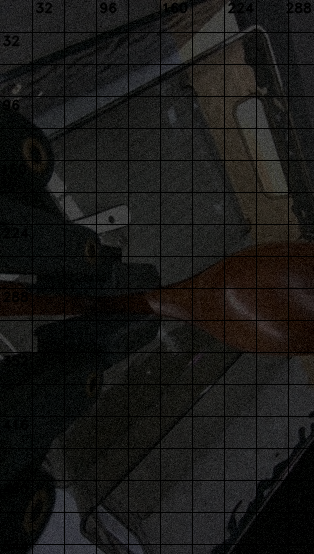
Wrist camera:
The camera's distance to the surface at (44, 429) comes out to 0.052 m.
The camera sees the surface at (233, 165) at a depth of 0.262 m.
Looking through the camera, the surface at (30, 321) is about 0.206 m away.
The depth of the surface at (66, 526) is 0.245 m.
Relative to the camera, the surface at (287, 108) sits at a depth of 0.197 m.
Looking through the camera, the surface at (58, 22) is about 0.186 m away.
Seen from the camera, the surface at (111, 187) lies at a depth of 0.219 m.
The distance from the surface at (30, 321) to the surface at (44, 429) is 0.169 m.
